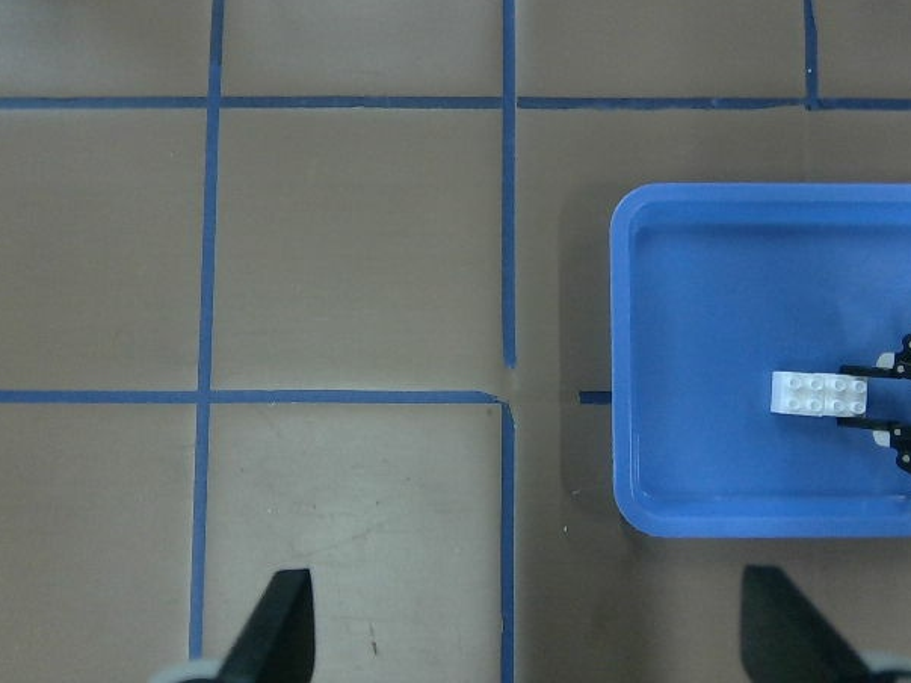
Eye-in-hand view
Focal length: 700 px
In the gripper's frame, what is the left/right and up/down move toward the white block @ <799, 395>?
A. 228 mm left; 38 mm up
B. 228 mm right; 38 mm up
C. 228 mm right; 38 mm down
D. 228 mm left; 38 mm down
C. 228 mm right; 38 mm down
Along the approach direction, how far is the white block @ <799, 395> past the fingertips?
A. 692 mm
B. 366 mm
B. 366 mm
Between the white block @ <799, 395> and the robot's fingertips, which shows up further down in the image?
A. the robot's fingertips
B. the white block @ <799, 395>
A. the robot's fingertips
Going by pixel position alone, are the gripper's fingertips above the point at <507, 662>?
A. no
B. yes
B. yes
